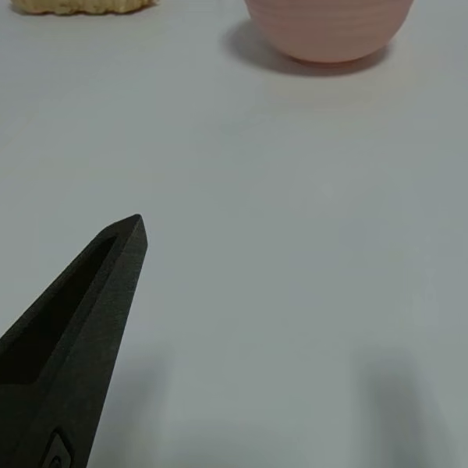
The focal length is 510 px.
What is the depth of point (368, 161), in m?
0.328
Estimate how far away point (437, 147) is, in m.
0.340
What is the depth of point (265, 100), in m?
0.389
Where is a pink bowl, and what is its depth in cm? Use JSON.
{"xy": [328, 26], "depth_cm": 36.3}
